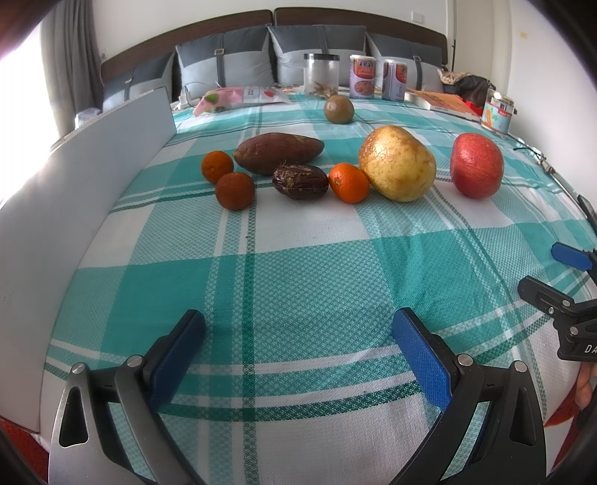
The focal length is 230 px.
Q: I'm curious how long the dark wrinkled fruit located at (299, 182) is.
A: That's around 42 mm.
Q: What's the depth to the sweet potato located at (260, 154)?
A: Roughly 189 mm.
Q: What distance is the dark wrinkled fruit located at (299, 182) from the camera at?
A: Maybe 168 mm.
Q: How far does the camera sit from the teal checked cloth located at (299, 388)?
A: Close to 90 mm.
Q: So how far is the sweet potato located at (260, 154) from the dark wrinkled fruit located at (299, 182)?
A: I'd say 52 mm.
